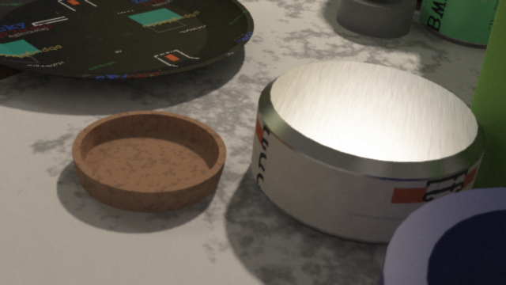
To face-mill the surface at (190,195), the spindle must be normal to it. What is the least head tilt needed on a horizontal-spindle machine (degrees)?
9
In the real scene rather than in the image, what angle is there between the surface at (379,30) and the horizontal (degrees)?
90
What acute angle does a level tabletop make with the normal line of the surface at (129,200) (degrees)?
9
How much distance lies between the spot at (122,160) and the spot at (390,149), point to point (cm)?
10.3
